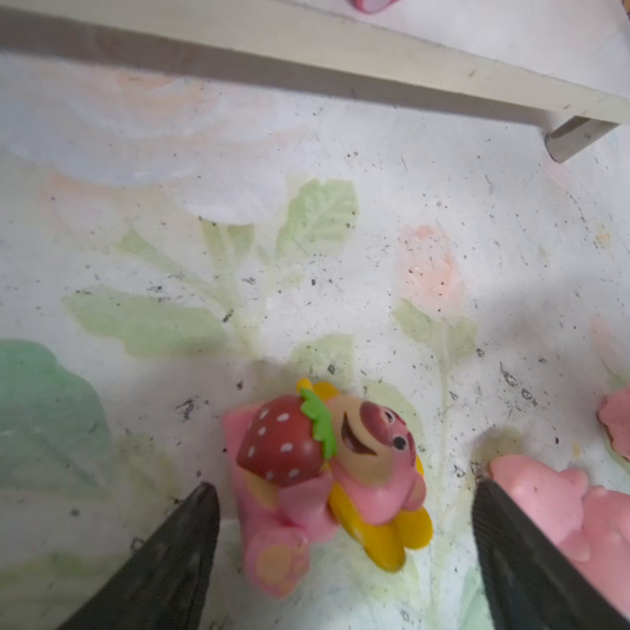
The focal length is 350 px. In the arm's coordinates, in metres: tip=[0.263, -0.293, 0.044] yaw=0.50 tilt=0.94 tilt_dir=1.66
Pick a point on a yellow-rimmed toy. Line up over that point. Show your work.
Yellow-rimmed toy: at (336, 474)
Going straight down, the gripper lands at: (345, 507)
Offset right in the picture ≈ -0.005 m
Offset up in the picture ≈ 0.008 m
Picture right, in the arm's axes = (cos(yaw), sin(yaw)) = (cos(0.50), sin(0.50)) = (0.878, 0.479)
Picture up, in the arm's axes = (-sin(yaw), cos(yaw)) = (-0.479, 0.878)
Move = offset right × picture right + offset up × picture up = -0.005 × (0.878, 0.479) + 0.008 × (-0.479, 0.878) = (-0.008, 0.005) m
Target = tip + move = (0.263, -0.293) + (-0.008, 0.005) = (0.255, -0.288) m
Distance to move = √((-0.008)² + 0.005²) = 0.009 m
Lined up before the move (within 0.02 m)? 0.009 < 0.02, so yes
